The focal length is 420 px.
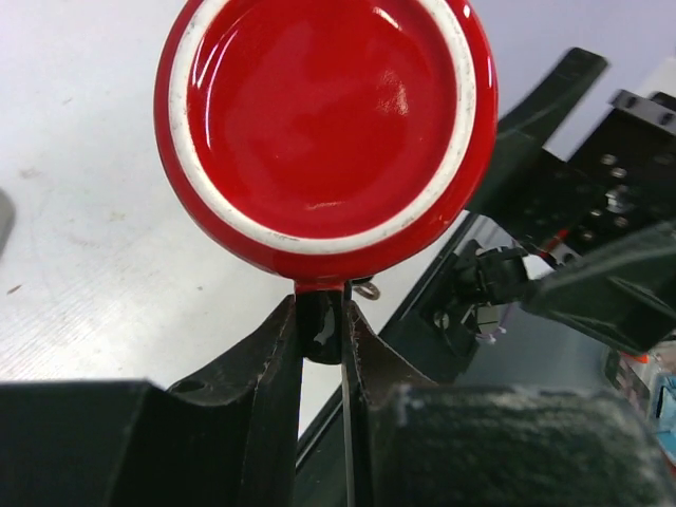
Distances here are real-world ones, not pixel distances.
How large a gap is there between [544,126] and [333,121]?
0.510ft

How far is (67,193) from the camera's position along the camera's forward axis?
463mm

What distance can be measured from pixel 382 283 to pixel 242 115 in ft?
1.780

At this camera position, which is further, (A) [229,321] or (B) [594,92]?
(B) [594,92]

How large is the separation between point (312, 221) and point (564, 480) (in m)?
0.090

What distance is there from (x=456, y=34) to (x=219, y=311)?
461 mm

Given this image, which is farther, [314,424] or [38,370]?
[314,424]

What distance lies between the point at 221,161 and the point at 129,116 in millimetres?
493

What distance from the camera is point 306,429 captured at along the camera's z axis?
0.526m

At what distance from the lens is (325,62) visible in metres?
0.114

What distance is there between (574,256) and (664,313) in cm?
6.0

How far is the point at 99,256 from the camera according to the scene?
0.463 metres

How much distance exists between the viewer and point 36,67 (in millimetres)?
483

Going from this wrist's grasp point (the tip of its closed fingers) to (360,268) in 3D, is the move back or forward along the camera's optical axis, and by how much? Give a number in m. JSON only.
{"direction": "back", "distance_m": 0.037}

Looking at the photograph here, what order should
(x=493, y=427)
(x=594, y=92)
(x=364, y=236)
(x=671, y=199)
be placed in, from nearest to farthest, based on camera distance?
(x=493, y=427) → (x=364, y=236) → (x=671, y=199) → (x=594, y=92)

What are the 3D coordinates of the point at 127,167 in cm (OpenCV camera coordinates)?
(-25.4, -11.1, 50.2)

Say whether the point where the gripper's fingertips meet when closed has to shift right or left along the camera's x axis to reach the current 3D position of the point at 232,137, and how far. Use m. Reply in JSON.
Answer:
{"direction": "left", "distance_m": 0.023}

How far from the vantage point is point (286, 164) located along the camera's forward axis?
11.6 centimetres

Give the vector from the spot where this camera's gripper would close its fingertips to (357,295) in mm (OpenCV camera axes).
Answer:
(37, 37, 465)

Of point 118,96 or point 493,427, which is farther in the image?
point 118,96

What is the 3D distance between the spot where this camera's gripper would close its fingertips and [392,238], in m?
0.049

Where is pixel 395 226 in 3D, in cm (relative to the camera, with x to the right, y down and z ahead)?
(1.6, -0.8, 10.9)

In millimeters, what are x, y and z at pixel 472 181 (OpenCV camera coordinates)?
(36, -20, 110)

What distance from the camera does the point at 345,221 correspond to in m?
0.111

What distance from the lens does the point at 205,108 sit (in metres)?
0.111

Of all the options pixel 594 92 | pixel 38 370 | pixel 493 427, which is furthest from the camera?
pixel 594 92

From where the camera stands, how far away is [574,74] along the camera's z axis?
0.214m
